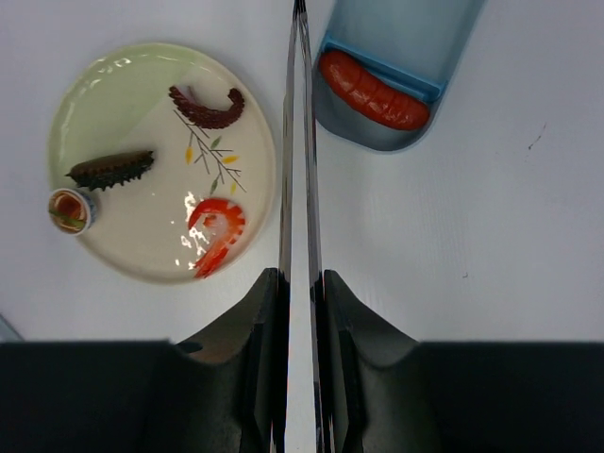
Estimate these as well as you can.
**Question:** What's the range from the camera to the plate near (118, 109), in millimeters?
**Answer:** approximately 320 mm

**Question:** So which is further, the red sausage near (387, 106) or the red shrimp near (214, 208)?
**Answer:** the red shrimp

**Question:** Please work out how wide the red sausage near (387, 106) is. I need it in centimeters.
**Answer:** approximately 2.7 cm

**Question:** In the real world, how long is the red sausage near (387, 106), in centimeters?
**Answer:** approximately 9.3 cm

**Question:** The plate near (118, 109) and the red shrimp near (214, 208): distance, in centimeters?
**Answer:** approximately 12.0 cm

